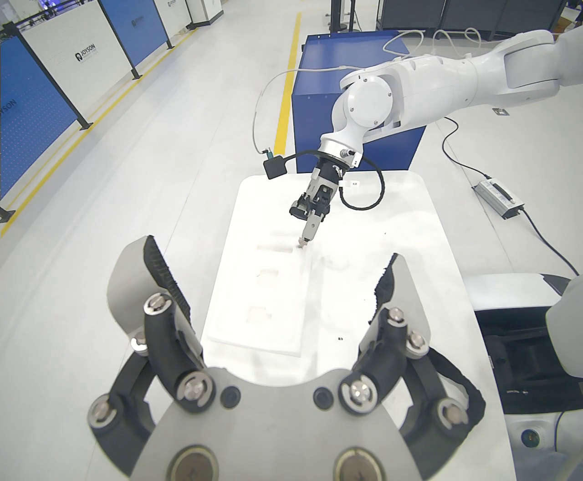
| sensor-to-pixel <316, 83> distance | 0.66 m |
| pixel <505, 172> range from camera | 1.44 m |
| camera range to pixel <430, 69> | 0.30 m |
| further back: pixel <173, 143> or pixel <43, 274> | Pixel <173, 143> |
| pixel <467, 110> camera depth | 1.87 m |
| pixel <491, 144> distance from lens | 1.60 m |
